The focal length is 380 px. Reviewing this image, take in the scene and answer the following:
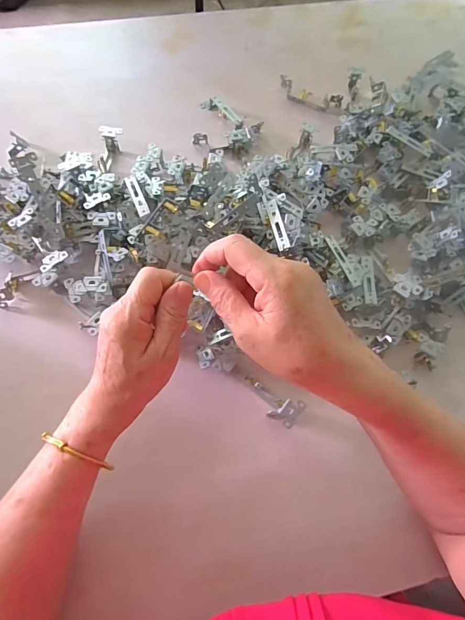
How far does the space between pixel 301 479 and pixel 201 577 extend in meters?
0.14

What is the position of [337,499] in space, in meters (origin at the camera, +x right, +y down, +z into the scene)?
(0.110, 0.198, 0.404)

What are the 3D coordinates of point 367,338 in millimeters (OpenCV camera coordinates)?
(162, 34, 460)

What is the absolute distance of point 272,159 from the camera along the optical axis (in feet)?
1.75

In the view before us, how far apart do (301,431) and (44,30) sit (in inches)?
31.06

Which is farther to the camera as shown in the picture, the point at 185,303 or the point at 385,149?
the point at 385,149

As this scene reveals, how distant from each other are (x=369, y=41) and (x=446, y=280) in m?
0.48

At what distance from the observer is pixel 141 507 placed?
402 mm

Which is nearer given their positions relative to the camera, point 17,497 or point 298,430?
point 17,497

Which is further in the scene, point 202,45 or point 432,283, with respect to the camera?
point 202,45

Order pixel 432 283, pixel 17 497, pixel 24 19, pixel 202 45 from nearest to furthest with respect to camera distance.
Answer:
pixel 17 497, pixel 432 283, pixel 202 45, pixel 24 19

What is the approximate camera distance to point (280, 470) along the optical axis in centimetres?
41.0

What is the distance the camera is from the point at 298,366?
10.24 inches

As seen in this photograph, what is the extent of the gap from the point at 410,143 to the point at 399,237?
0.14 m

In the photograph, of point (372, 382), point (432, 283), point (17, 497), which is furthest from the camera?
point (432, 283)

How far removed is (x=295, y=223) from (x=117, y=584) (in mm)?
408

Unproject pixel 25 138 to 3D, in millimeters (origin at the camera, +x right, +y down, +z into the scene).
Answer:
(-304, -253, 561)

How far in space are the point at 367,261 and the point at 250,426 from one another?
9.28 inches

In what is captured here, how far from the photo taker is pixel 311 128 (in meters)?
0.57

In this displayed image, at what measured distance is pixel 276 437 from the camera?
0.42 meters

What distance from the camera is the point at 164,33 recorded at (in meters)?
0.68

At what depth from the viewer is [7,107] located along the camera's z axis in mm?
594

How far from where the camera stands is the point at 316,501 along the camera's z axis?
0.41 meters
